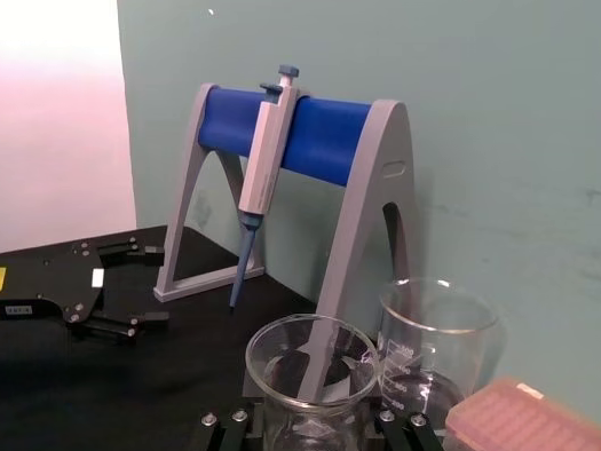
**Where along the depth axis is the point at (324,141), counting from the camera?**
roughly 39.5 centimetres

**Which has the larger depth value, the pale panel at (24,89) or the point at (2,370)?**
the pale panel at (24,89)

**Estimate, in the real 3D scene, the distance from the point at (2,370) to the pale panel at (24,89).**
roughly 68.5 centimetres

